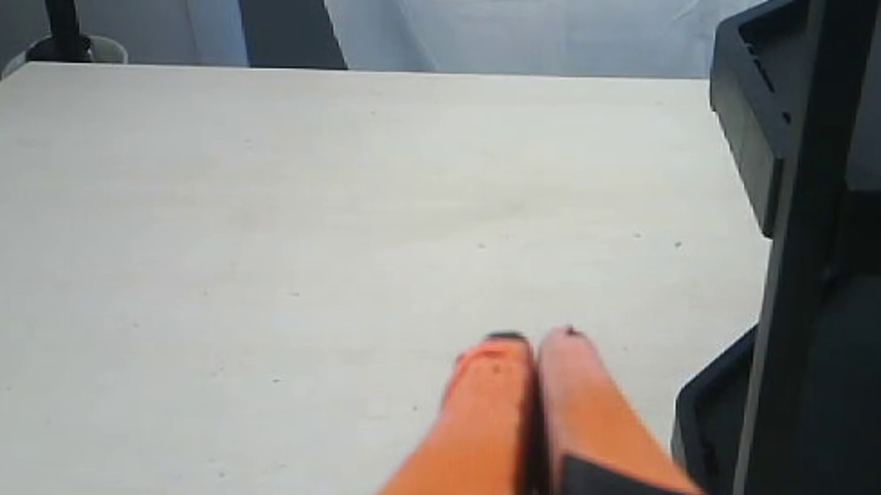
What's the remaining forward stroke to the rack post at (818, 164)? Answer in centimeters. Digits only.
7.5
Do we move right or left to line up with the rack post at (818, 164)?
right
